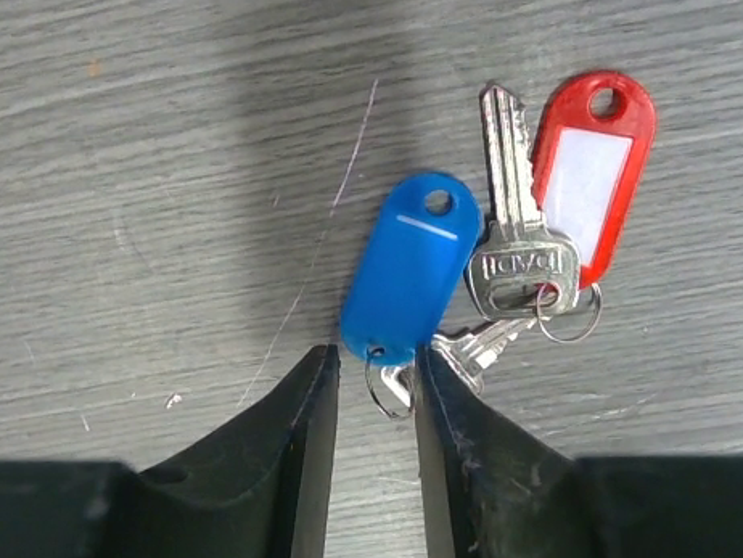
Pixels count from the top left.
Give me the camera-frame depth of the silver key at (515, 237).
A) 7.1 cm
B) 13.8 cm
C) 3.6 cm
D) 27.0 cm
B) 13.8 cm
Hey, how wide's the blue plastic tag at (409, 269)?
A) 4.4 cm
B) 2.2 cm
B) 2.2 cm
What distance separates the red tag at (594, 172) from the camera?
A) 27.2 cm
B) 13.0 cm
B) 13.0 cm
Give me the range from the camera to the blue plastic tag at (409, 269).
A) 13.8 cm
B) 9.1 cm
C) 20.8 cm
A) 13.8 cm
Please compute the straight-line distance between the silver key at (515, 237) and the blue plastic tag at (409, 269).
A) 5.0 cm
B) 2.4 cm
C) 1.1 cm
B) 2.4 cm
